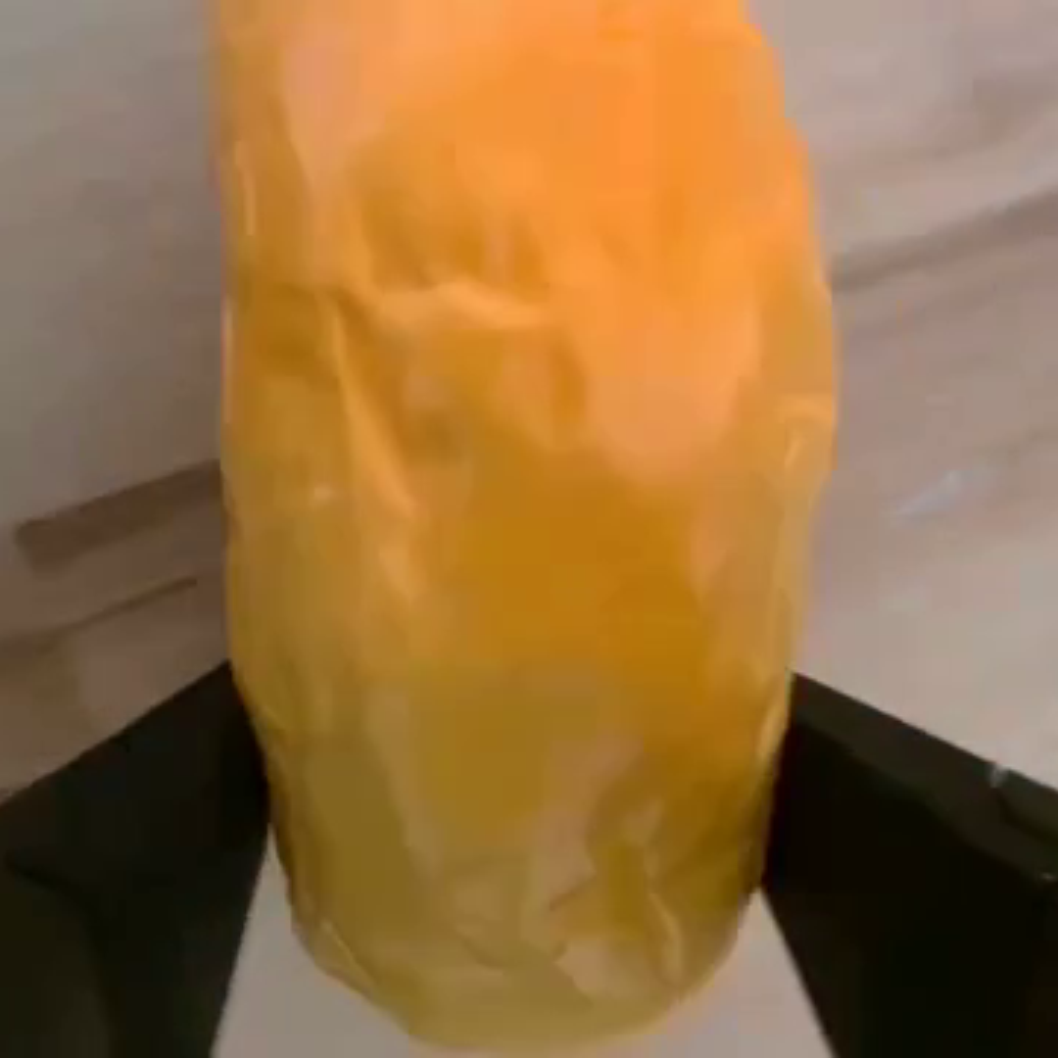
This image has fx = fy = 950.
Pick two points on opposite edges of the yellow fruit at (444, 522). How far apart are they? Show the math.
Real size ≈ 4.5 cm
Edges: (228, 528), (812, 514)
Size in pixels = √((812 - 228)² + (528 - 514)²) = 584 px
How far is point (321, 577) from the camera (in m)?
0.07
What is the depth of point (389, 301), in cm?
6.4
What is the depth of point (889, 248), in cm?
12.6
